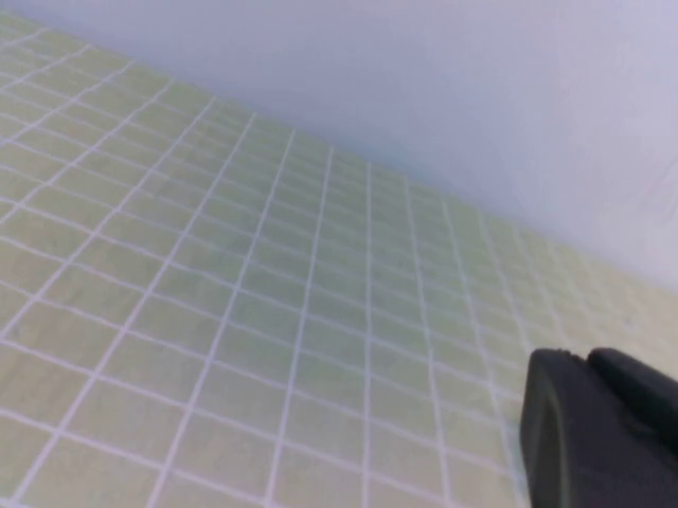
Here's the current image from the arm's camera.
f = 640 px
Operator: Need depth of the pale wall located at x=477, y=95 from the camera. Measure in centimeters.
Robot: 72.4
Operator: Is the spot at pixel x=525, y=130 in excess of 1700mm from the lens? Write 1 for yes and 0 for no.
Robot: 0
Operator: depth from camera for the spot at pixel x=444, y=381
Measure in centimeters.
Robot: 45.3
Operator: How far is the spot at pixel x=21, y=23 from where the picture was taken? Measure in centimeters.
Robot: 70.0
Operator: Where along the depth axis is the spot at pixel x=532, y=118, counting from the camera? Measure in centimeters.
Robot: 73.2
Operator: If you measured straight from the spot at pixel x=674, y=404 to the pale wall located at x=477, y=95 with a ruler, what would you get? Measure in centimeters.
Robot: 67.4
